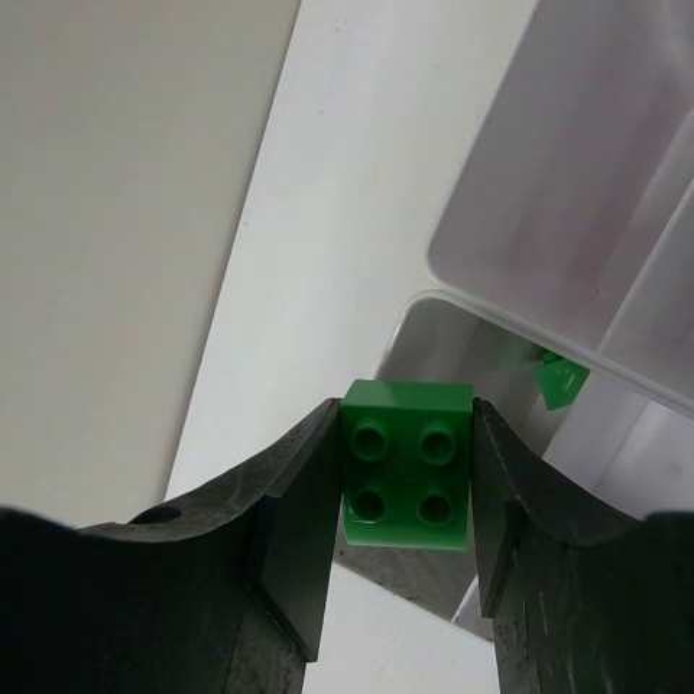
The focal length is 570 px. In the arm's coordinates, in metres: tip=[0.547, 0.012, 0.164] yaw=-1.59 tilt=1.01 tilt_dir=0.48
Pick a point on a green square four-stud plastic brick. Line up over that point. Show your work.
Green square four-stud plastic brick: pixel (405, 430)
Going straight down, the gripper lands at: (406, 415)
Error right in the picture ≈ 0.010 m
Error up in the picture ≈ 0.000 m
Picture right, in the arm's axes = (cos(yaw), sin(yaw)) = (cos(-1.59), sin(-1.59)) = (-0.019, -1.000)
Picture up, in the arm's axes = (-sin(yaw), cos(yaw)) = (1.000, -0.019)
Move = error right * picture right + error up * picture up = 0.010 * (-0.019, -1.000) + 0.000 * (1.000, -0.019) = (0.000, -0.010) m
Target = tip + move = (0.547, 0.012) + (0.000, -0.010) = (0.547, 0.002) m
Distance to move = sqrt(0.000^2 + (-0.010)^2) = 0.010 m
Already lined up (within 0.02 m)? 0.010 < 0.02, so yes
